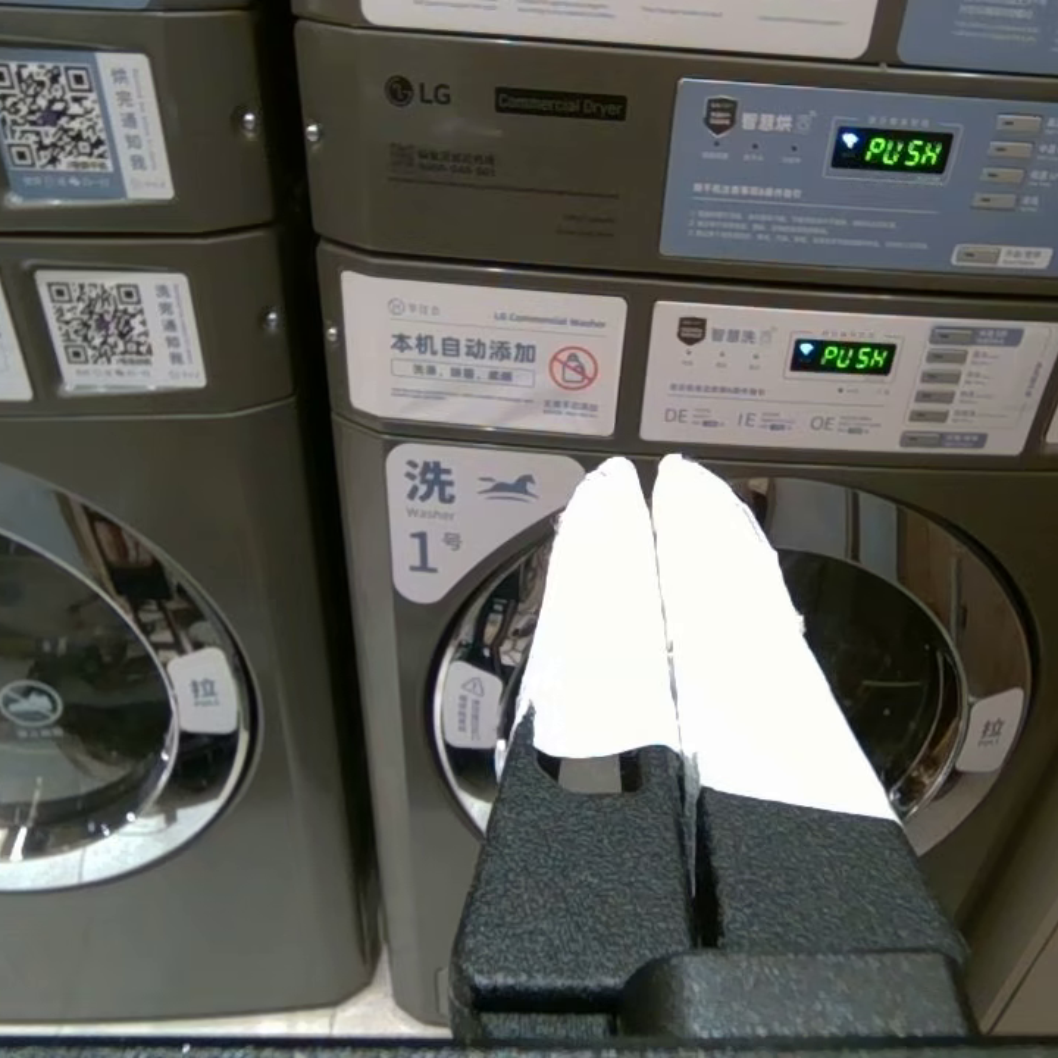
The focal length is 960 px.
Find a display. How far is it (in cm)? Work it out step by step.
Position in the image: (869, 149)
Opposite edges: (833, 147), (949, 154)
Size in the image = √((949 - 833)² + (154 - 147)²) = 116 px
Actual size ≈ 6.8 cm
Distance from the camera = focal length × actual size / size in the image = 960 × 6.8 / 116 = 56.3 cm
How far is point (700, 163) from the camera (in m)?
0.549
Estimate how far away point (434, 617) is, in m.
0.767
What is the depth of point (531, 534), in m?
0.711
